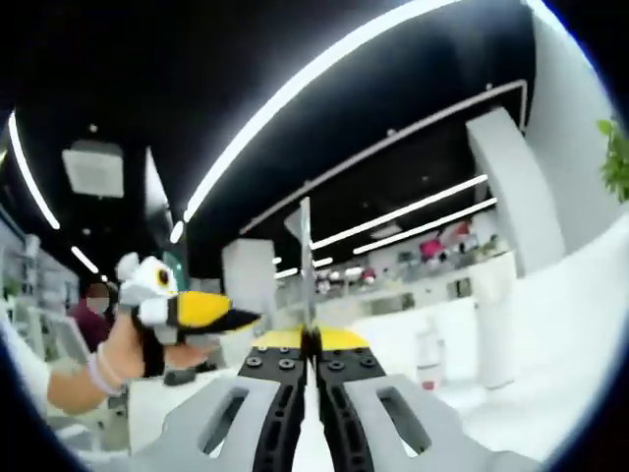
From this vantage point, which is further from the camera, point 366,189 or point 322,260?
point 322,260

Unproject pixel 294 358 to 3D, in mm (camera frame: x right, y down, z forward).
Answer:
(-7, 50, 74)

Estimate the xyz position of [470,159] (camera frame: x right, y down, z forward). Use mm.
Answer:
(2929, -1408, 2880)

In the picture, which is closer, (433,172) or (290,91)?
(290,91)

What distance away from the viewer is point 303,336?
93 mm

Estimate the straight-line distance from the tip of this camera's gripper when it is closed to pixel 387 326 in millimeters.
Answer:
791

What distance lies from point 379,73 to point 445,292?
2512 mm

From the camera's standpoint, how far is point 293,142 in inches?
104.68

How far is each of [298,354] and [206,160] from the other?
10.269ft

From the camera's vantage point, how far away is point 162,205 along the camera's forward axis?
828 millimetres

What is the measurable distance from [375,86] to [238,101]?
1.539 metres

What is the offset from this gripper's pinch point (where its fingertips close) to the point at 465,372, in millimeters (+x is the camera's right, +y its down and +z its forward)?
(248, 177, 96)

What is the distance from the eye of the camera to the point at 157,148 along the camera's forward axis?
2121 mm

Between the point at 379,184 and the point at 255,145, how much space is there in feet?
7.707

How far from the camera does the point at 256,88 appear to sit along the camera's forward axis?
5.682 ft

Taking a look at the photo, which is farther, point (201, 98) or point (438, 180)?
point (438, 180)

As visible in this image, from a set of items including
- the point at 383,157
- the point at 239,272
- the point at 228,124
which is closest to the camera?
the point at 228,124

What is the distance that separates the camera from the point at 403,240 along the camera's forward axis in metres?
4.965

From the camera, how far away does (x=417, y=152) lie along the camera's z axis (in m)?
2.879

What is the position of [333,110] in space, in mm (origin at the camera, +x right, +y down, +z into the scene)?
(252, -1505, 2192)

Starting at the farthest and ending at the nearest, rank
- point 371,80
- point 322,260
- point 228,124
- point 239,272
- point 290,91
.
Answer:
point 322,260, point 239,272, point 228,124, point 371,80, point 290,91

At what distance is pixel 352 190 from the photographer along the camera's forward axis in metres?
3.865

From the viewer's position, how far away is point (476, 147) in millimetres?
2022

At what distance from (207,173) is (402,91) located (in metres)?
2.617

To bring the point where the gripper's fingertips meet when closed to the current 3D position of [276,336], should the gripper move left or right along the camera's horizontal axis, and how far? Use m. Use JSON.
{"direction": "left", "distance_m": 0.028}

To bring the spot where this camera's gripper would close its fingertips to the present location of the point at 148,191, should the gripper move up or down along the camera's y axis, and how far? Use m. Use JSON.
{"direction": "up", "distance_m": 0.229}

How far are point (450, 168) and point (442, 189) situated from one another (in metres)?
0.714
